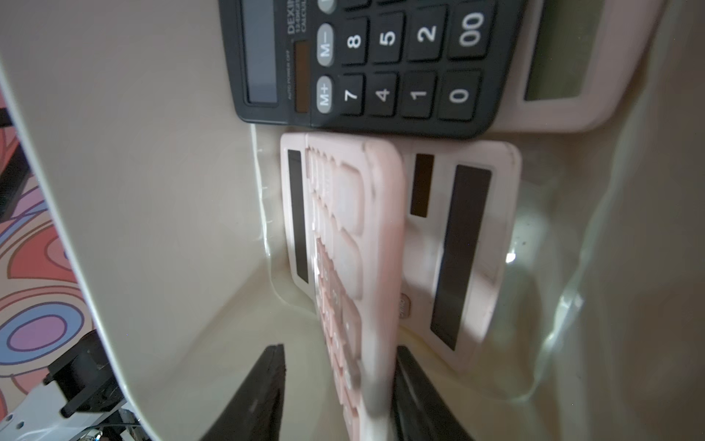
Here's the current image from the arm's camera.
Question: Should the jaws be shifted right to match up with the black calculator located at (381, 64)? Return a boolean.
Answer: true

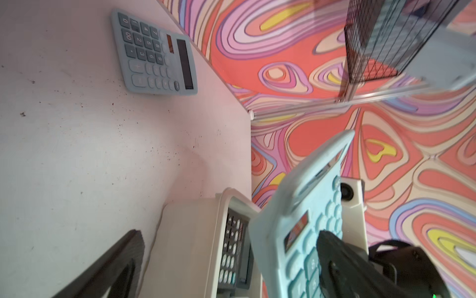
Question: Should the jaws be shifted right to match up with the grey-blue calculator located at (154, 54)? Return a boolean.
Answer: false

